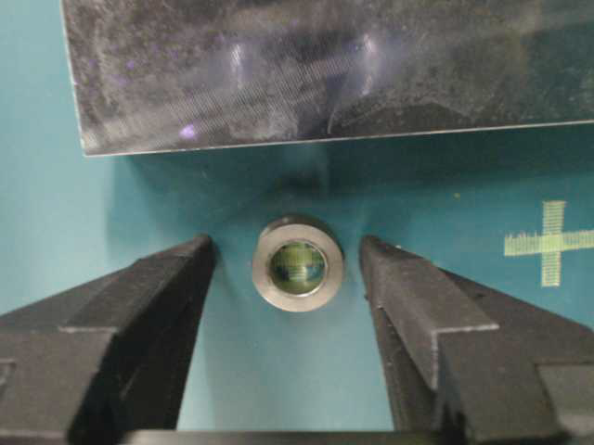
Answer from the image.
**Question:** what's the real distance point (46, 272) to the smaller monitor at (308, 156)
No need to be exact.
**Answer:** Smaller monitor not found

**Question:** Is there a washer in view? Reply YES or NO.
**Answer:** YES

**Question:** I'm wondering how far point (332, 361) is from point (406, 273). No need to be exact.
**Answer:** 70 millimeters

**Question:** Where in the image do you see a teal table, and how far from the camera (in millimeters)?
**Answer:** (231, 389), 183 millimeters

